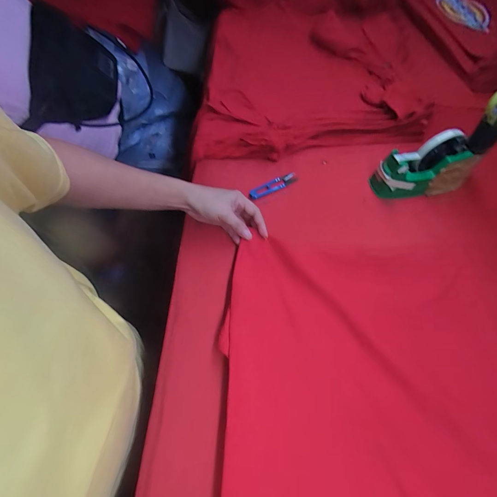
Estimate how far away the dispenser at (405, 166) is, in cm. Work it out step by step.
Edges: (371, 189), (471, 152)
Actual size ≈ 18.4 cm
Size in pixels = √((471 − 371)² + (189 − 152)²) = 107 px
Focal length ≈ 270 px
Depth = focal length × actual size ÷ size in pixels = 270 × 18.4 ÷ 107 = 46.4 cm
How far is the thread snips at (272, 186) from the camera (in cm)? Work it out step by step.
Edges: (249, 198), (295, 175)
Actual size ≈ 9.5 cm
Size in pixels = √((295 − 249)² + (198 − 175)²) = 51 px
Depth = focal length × actual size ÷ size in pixels = 270 × 9.5 ÷ 51 = 50.3 cm
